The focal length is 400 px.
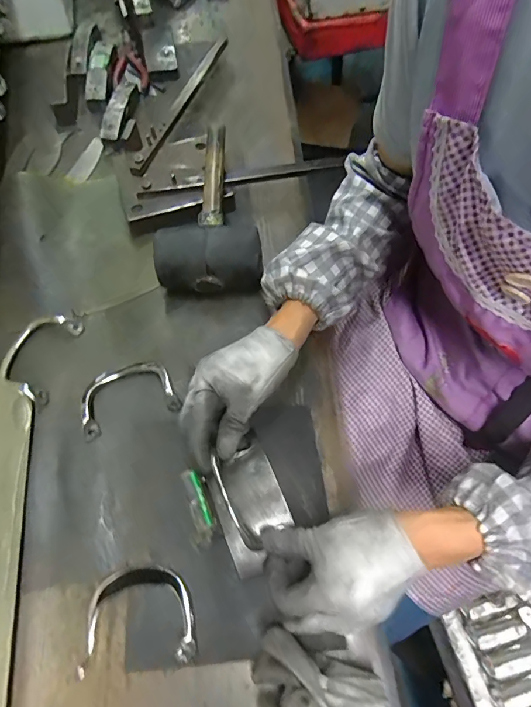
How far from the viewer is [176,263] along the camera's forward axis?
413mm

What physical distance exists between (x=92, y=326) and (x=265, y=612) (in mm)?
346

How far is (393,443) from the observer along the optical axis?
1.552ft

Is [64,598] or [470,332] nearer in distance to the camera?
[64,598]

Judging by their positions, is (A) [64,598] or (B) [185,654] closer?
(B) [185,654]

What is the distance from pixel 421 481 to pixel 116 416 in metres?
0.36

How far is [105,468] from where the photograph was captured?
1.265 ft

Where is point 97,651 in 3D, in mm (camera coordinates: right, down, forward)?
(-139, 246, 327)

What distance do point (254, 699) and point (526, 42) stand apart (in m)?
0.46

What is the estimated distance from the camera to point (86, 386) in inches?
17.06

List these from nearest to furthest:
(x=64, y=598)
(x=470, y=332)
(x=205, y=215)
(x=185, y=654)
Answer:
1. (x=185, y=654)
2. (x=64, y=598)
3. (x=470, y=332)
4. (x=205, y=215)

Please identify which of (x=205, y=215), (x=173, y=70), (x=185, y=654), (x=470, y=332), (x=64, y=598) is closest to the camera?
(x=185, y=654)

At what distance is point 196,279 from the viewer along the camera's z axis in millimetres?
433

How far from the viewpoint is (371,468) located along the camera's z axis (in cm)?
47.1

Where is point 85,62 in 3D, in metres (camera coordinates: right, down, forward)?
(-0.294, -0.474, 0.646)

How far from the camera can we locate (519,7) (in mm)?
191

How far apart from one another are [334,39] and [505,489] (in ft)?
4.16

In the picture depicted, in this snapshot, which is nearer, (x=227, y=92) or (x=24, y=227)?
(x=24, y=227)

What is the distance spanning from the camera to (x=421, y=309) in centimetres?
44.2

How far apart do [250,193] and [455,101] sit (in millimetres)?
346

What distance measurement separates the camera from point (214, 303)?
1.559ft

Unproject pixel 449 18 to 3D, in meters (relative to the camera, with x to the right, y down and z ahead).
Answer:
(0.098, -0.179, 0.212)

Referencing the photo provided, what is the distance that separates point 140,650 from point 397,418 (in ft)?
1.11
